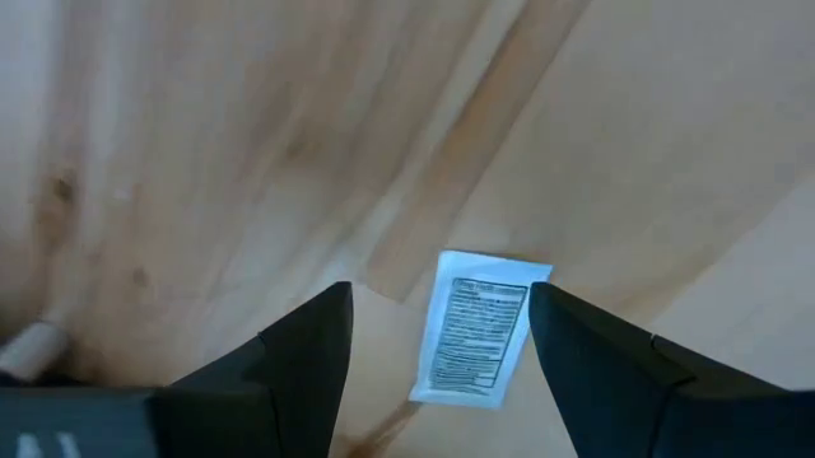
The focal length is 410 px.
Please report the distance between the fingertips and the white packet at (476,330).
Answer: roughly 0.029 meters
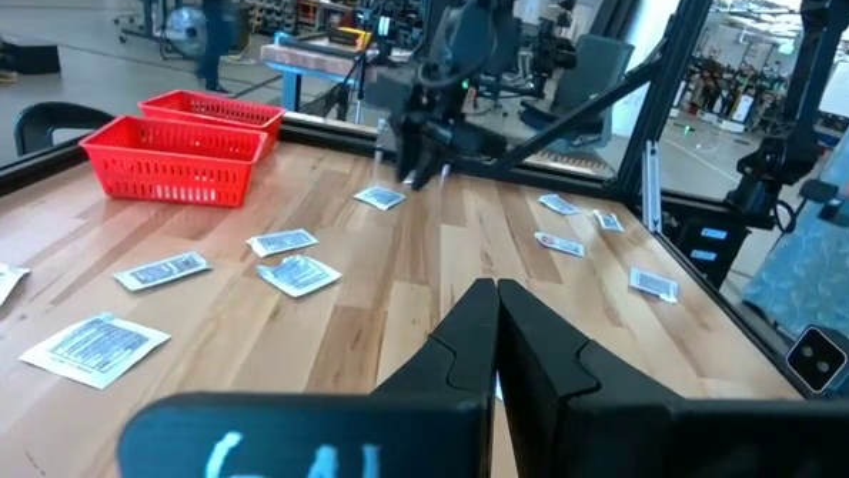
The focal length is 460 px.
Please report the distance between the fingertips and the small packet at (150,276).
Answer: roughly 0.365 meters
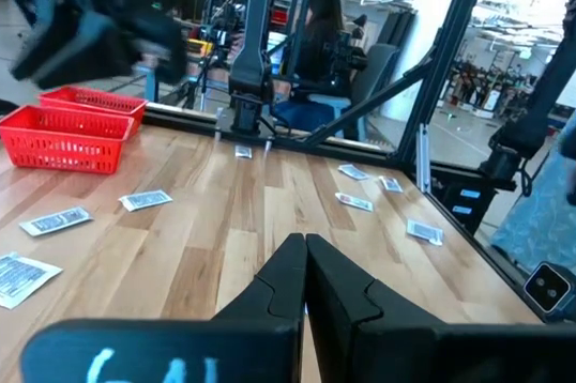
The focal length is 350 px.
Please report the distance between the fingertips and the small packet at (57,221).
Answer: roughly 0.365 meters
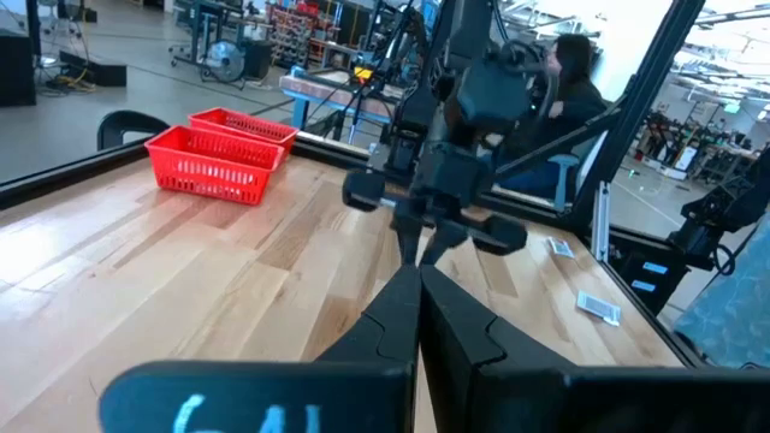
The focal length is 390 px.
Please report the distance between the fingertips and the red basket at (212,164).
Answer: roughly 0.448 meters
